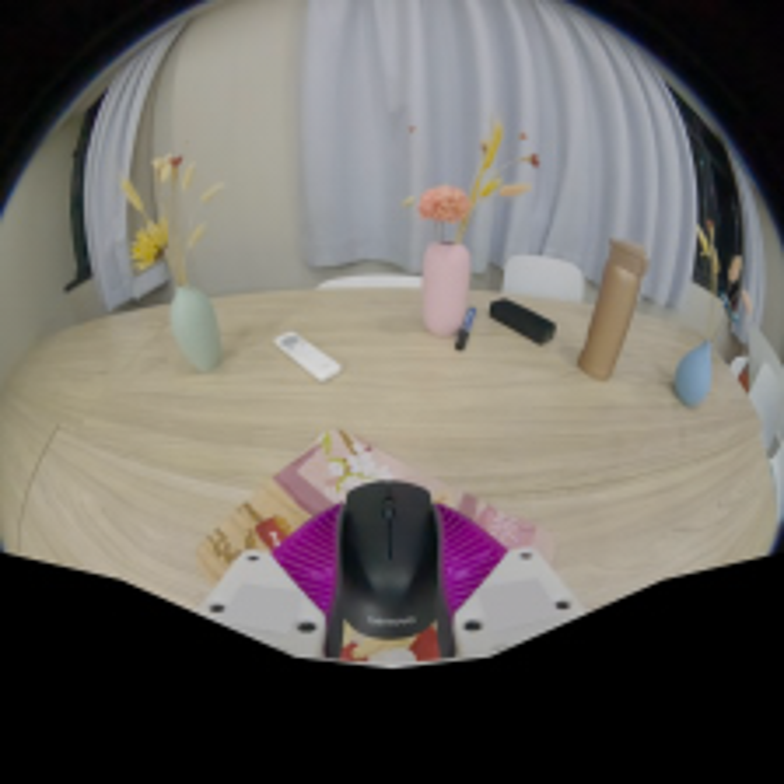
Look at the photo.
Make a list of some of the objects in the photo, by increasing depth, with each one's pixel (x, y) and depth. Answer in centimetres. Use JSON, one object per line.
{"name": "floral placemat", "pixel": [334, 463], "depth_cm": 29.1}
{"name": "brown bottle", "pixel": [624, 267], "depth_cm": 29.1}
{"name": "pink flower", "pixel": [446, 204], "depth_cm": 31.8}
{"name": "green vase", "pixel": [194, 320], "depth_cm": 34.6}
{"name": "pink vase", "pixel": [446, 264], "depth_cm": 39.8}
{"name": "white remote control", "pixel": [292, 344], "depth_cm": 44.9}
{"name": "black case", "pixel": [526, 323], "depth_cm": 47.8}
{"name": "white chair", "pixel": [551, 278], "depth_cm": 93.7}

